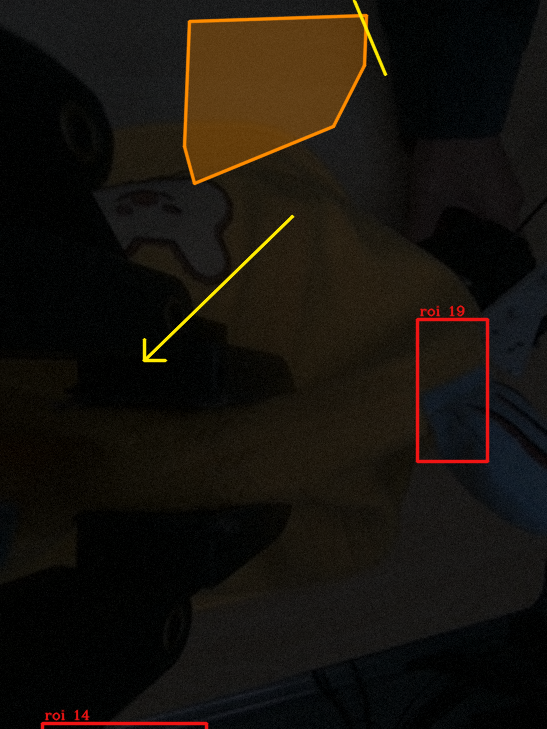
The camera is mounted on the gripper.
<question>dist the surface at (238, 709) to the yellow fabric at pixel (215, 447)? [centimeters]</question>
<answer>My estimate is 141.0 cm.</answer>
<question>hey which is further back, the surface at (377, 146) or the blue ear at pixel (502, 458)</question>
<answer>The surface at (377, 146) is the more distant one.</answer>
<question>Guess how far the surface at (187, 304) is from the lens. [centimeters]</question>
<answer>I'd say 7.6 cm.</answer>
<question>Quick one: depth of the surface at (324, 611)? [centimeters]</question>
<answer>Looks like 47.0 cm.</answer>
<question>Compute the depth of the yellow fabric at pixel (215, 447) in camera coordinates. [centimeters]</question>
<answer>Somewhere near 8.5 cm.</answer>
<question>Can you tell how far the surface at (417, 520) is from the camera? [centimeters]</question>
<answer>It's about 48.1 cm away.</answer>
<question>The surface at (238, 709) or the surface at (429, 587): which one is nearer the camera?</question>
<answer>Pretty sure it's the surface at (429, 587).</answer>
